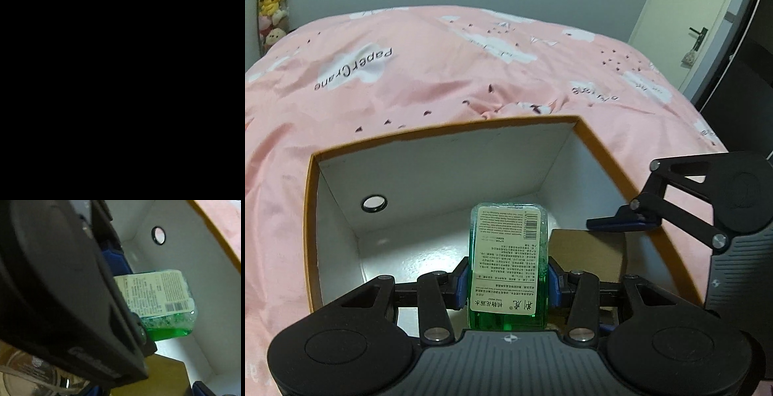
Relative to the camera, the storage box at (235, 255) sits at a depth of 181 millimetres.
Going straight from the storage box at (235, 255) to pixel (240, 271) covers 15 millimetres.
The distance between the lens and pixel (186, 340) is 257 millimetres.
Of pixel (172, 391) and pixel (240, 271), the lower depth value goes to pixel (172, 391).
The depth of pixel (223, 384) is 200 millimetres.
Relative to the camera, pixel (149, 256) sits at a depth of 282 millimetres.
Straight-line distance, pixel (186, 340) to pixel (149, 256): 114 millimetres.
